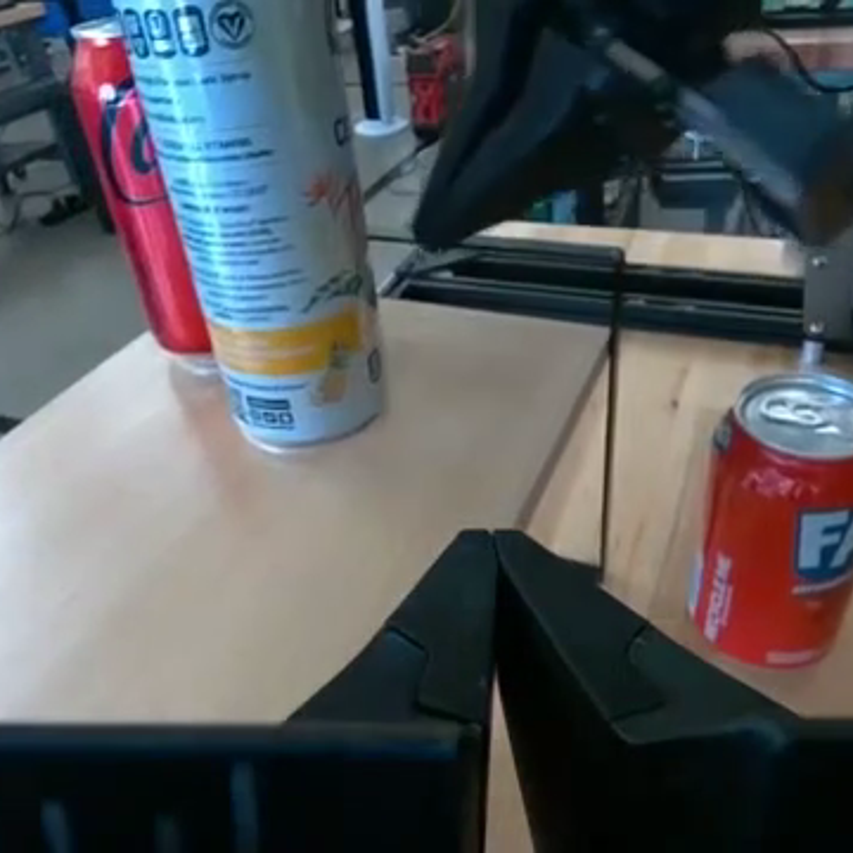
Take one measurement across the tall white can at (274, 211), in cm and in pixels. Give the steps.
Physical span ≈ 5.4 cm
Edge pixels: (181, 229), (360, 195)
Span in pixels = √((360 − 181)² + (229 − 195)²) = 182 px
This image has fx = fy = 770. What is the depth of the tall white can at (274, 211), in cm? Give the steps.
Distance from the camera = focal length × physical span ÷ span in pixels = 770 × 5.4 ÷ 182 = 22.8 cm
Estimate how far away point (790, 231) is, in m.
0.210
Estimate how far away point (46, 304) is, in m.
2.779
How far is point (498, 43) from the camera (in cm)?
23.4
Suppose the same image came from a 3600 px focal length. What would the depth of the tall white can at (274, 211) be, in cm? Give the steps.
Distance from the camera = focal length × physical span ÷ span in pixels = 3600 × 5.4 ÷ 182 = 106.8 cm
